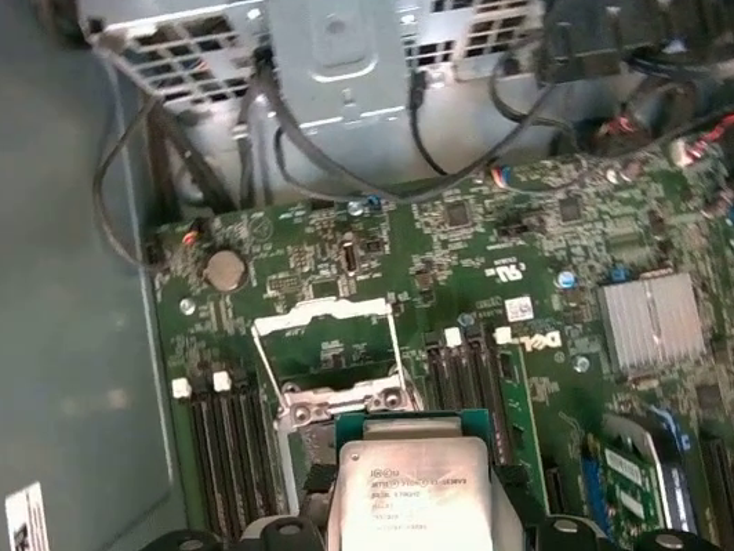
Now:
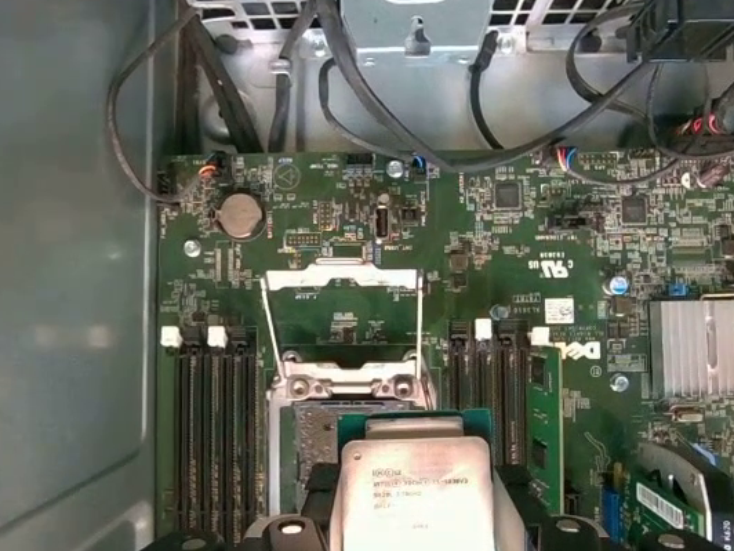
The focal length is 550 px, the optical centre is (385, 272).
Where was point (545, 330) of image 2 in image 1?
[507, 329]
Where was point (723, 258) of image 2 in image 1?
[655, 240]
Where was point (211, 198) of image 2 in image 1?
[197, 258]
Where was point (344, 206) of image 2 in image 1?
[315, 247]
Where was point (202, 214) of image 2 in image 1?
[191, 275]
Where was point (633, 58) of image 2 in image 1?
[542, 86]
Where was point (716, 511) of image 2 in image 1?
[664, 462]
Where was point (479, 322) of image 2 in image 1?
[448, 331]
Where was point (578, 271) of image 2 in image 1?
[530, 271]
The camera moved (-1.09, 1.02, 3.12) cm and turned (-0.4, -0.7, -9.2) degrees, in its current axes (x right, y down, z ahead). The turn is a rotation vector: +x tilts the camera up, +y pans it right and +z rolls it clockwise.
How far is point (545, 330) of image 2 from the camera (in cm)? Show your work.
Same point in image 1: (507, 329)
Lens distortion: small
With the camera's turn undone = (507, 329) rotated by (0.4, 0.7, 9.2) degrees = (504, 345)
Disparity in x = 504 - 545 = -41 px
Pixels from centre = 504 - 385 = 119 px
Depth = (focal length * move right - pixels from centre * move ahead) / disparity = (550 * (-1.09) - 119 * 3.12) / (-41) = (-599.5 - 371.28) / (-41) = -970.78 / (-41) = 23.7 cm
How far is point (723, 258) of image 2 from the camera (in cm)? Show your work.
Same point in image 1: (655, 240)
Lens distortion: small
With the camera's turn undone = (655, 240) rotated by (0.4, 0.7, 9.2) degrees = (665, 280)
Disparity in x = 665 - 723 = -58 px
Pixels from centre = 665 - 385 = 280 px
Depth = (focal length * move right - pixels from centre * move ahead) / disparity = (550 * (-1.09) - 280 * 3.12) / (-58) = (-599.5 - 873.6) / (-58) = -1473.1 / (-58) = 25.4 cm
